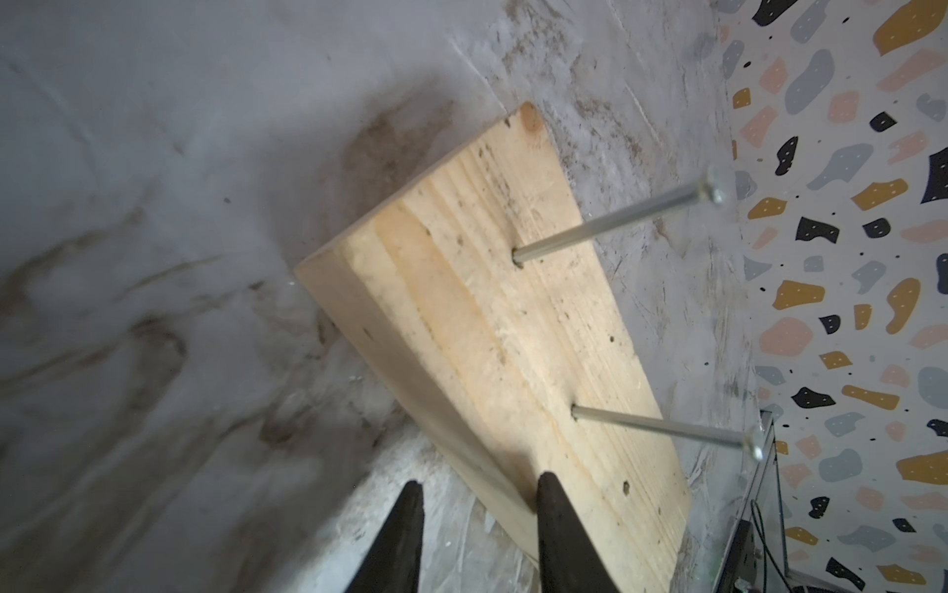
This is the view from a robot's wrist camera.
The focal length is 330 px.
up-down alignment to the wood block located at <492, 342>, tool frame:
up by 4.2 cm
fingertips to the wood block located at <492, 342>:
4.4 cm
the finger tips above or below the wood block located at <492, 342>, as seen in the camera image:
below
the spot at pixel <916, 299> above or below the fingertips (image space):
above
